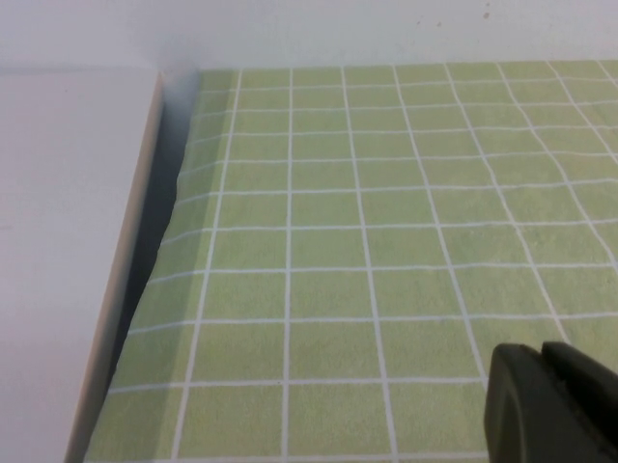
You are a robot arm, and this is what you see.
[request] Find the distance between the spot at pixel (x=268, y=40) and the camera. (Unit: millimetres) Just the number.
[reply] 583
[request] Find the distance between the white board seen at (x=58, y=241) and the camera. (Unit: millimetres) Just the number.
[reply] 396
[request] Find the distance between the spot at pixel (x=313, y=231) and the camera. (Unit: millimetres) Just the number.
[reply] 393
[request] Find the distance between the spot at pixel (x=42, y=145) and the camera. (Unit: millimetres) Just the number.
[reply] 492
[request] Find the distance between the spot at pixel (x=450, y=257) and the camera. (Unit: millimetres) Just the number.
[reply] 371
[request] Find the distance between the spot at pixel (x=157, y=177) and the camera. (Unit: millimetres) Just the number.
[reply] 619
